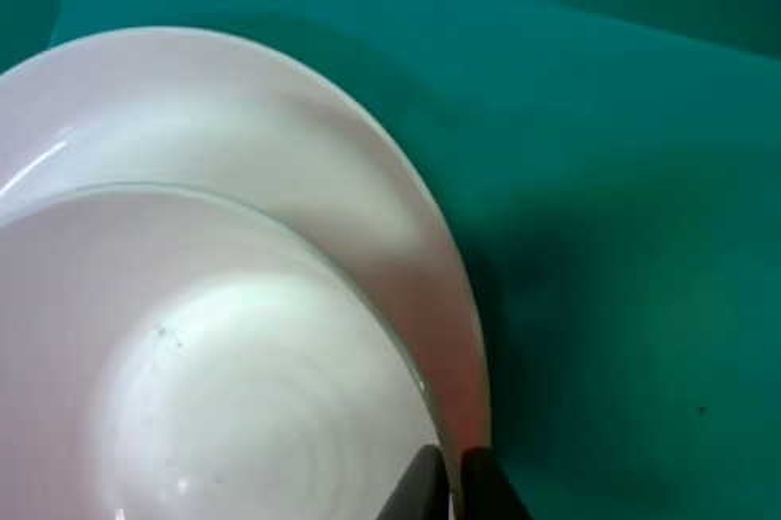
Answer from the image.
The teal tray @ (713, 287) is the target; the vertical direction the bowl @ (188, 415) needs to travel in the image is up.
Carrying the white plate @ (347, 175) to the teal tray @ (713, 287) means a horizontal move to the right in the frame.
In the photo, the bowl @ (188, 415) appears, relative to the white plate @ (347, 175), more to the left.
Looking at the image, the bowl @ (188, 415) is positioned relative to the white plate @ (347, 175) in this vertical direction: down.
